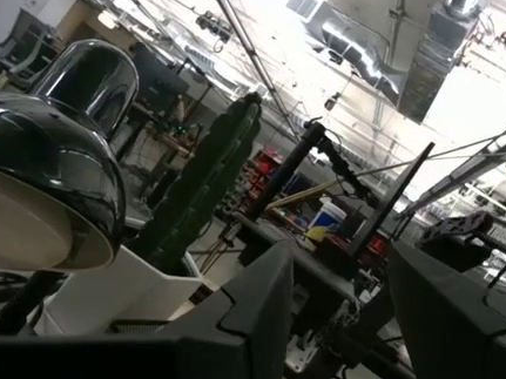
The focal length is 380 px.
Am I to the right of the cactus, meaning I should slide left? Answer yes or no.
yes

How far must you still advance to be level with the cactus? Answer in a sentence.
Looking down the gripper's axis, the fingertips are behind the cactus by 311 mm.

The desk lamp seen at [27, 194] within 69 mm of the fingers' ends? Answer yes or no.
no

